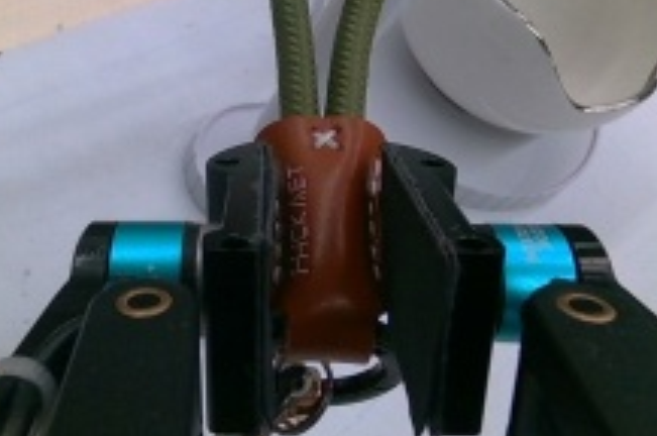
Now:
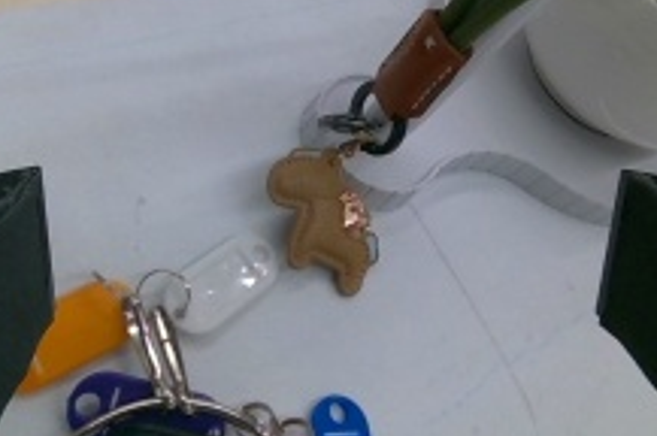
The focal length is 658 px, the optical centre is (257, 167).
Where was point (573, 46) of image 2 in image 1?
[442, 50]
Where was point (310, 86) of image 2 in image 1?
[190, 122]
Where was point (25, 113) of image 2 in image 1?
out of view
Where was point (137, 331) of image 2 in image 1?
hidden
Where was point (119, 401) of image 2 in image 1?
out of view
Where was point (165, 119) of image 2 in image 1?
[44, 184]
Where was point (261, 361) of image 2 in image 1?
hidden
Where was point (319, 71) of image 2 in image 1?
[201, 103]
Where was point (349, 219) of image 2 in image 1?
hidden
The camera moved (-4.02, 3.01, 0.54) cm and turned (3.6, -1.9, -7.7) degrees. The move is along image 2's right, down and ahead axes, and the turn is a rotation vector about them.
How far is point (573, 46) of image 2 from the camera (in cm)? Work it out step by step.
Match in image 1: (442, 50)
Lens distortion: small
Without the rotation = (442, 50) rotated by (-3.6, 1.9, 7.7) degrees = (475, 118)
Shift in x = 475 − 573 = -98 px
Pixels from centre = 475 − 257 = 218 px
Depth = (focal length × move right − pixels from centre × move ahead) ÷ shift = (658 × (-4.02) − 218 × 0.54) ÷ (-98) = (-2645.16 − 117.72) ÷ (-98) = -2762.88 ÷ (-98) = 28.2 cm
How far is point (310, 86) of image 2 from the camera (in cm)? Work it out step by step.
Match in image 1: (190, 122)
Lens distortion: small
Without the rotation = (190, 122) rotated by (-3.6, 1.9, 7.7) degrees = (216, 156)
Shift in x = 216 − 310 = -94 px
Pixels from centre = 216 − 257 = -41 px
Depth = (focal length × move right − pixels from centre × move ahead) ÷ shift = (658 × (-4.02) − (-41) × 0.54) ÷ (-94) = (-2645.16 − (-22.14)) ÷ (-94) = -2623.02 ÷ (-94) = 27.9 cm
